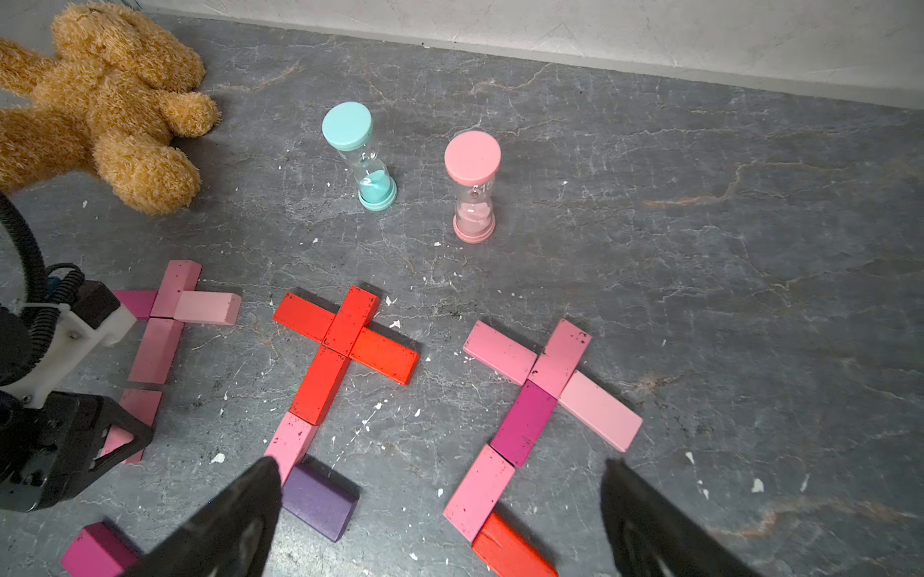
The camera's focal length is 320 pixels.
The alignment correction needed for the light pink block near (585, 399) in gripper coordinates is 4.5 in to the right and 4.2 in down.
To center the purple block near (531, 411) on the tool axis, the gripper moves 2.7 in to the right and 4.6 in down.
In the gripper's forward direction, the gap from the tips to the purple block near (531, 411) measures 5.3 in.
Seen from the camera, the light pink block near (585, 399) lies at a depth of 10.4 in.
